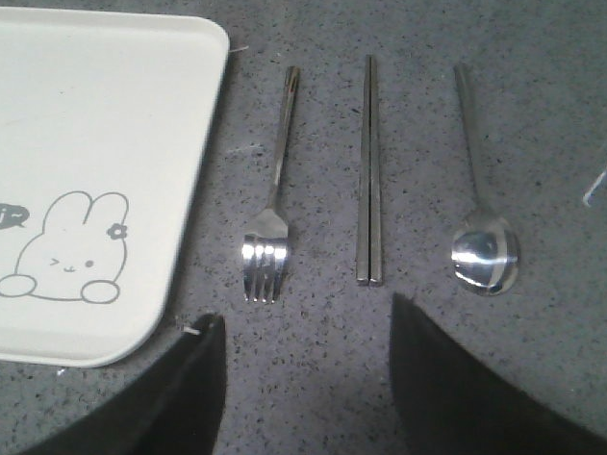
please estimate depth for point 506,308
1: 82 centimetres
2: 46 centimetres
3: 148 centimetres
4: 25 centimetres
-> 4
Seen from the camera, which is farther off, the spoon located at 482,213 or point 16,371?
1: point 16,371
2: the spoon located at 482,213
-> 2
Am I right that the chopsticks located at 370,173 is closer to the camera than point 265,419, or not?
1: No
2: Yes
-> 1
